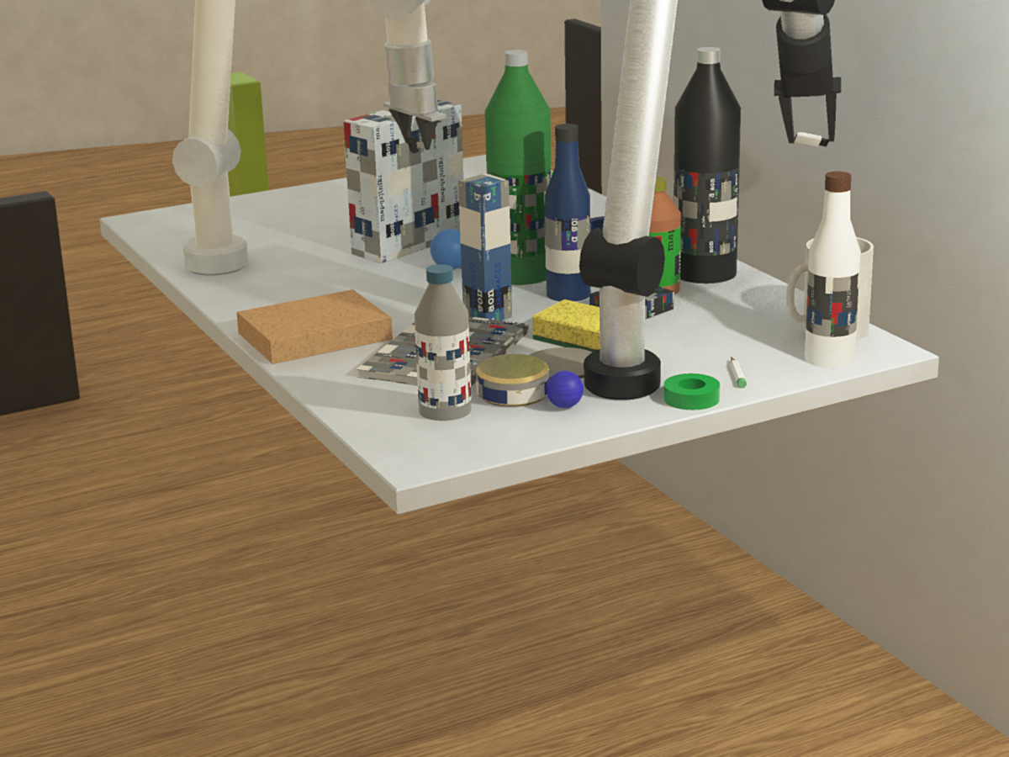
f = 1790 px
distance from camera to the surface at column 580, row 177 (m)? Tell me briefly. It's roughly 2.34 m from the lens.
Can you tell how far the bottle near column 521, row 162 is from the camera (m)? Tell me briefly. The bottle near column 521, row 162 sits about 2.38 m away.
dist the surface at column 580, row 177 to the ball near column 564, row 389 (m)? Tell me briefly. My estimate is 0.41 m.
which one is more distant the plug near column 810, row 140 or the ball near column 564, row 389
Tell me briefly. My answer is the plug.
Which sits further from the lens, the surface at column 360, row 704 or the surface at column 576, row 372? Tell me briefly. My answer is the surface at column 360, row 704.
